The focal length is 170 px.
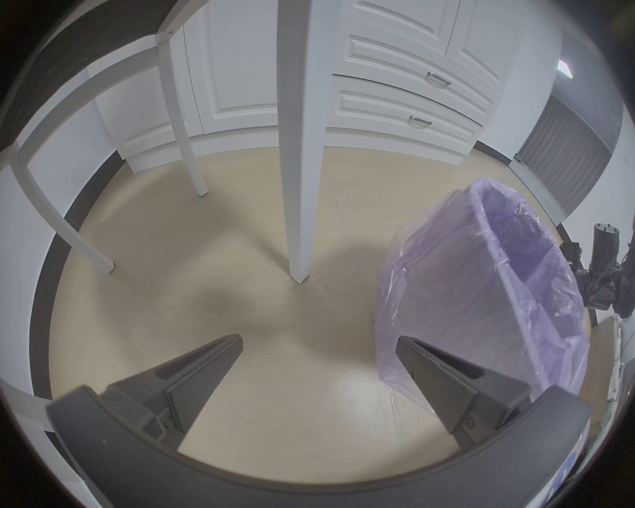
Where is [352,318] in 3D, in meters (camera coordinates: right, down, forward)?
(0.061, 0.111, 0.283)

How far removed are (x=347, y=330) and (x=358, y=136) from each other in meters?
0.665

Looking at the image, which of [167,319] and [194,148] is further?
[194,148]

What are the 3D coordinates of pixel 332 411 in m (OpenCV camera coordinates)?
(0.023, 0.237, 0.202)

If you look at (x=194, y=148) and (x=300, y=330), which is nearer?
(x=300, y=330)

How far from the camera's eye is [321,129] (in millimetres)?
101

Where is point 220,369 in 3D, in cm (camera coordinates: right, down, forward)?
(-4.9, 5.7, 6.8)

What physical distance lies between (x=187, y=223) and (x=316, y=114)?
414mm

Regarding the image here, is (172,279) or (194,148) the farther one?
(194,148)

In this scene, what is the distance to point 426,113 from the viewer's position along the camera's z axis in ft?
1.546

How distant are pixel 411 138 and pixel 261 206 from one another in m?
0.666

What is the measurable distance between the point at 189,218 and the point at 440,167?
98.7cm

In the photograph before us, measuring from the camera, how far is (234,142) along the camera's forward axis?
1.674 ft

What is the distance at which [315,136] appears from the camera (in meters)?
0.103

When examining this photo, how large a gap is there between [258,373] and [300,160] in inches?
11.19

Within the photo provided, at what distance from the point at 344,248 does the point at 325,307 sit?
0.131 m

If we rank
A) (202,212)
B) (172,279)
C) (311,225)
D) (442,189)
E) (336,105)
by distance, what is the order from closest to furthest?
(311,225)
(172,279)
(202,212)
(336,105)
(442,189)

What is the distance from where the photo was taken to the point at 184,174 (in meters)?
0.457

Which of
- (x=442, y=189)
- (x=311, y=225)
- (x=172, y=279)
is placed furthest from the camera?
(x=442, y=189)

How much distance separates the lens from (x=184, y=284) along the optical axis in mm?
279

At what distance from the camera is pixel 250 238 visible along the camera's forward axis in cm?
34.8

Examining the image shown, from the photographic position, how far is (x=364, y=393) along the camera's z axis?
21.9 cm

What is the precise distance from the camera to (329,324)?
0.275 m
